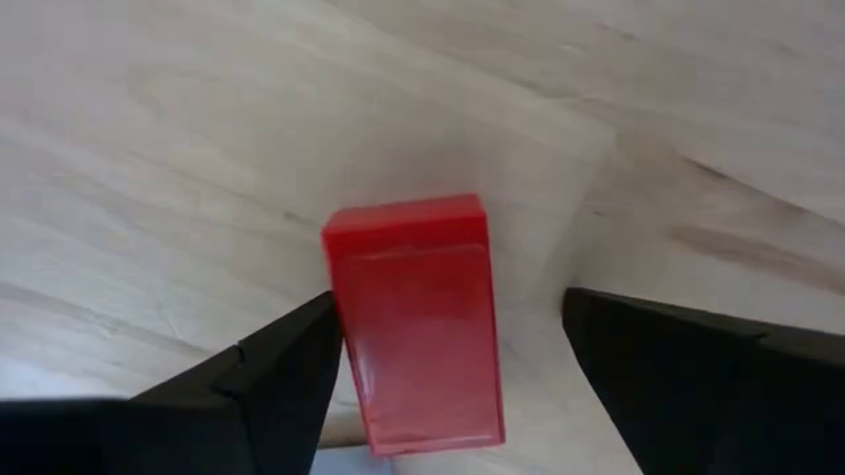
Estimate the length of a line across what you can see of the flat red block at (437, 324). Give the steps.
Real size ≈ 3.2 cm
Endpoints: (344, 335), (493, 318)
Size in the image = sqrt((493 - 344)^2 + (335 - 318)^2) = 150 px
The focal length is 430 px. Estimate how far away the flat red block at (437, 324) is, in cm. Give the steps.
Depth = focal length * real size / size in the image = 430 * 3.2 / 150 = 9.2 cm
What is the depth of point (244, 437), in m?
0.06
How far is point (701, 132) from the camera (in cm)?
9.2
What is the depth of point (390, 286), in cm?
8.9
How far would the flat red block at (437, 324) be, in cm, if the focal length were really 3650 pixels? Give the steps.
Depth = focal length * real size / size in the image = 3650 * 3.2 / 150 = 77.9 cm
